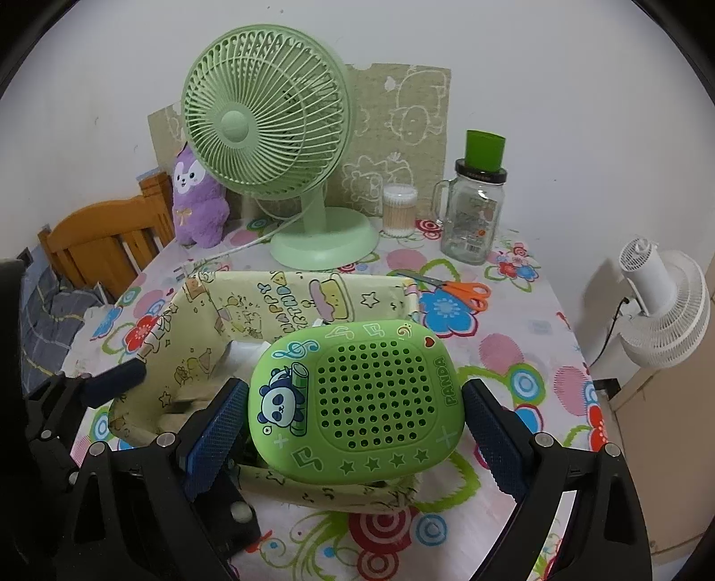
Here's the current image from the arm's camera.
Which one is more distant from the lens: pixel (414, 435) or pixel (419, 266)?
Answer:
pixel (419, 266)
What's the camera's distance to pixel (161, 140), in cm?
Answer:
39.6 cm
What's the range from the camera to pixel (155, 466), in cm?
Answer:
5.1 cm
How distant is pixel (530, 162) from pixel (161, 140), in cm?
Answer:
73.7 cm
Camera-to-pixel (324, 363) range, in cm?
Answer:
11.7 cm
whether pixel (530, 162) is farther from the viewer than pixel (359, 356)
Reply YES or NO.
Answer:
YES
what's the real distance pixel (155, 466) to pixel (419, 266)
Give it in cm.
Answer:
36.6 cm
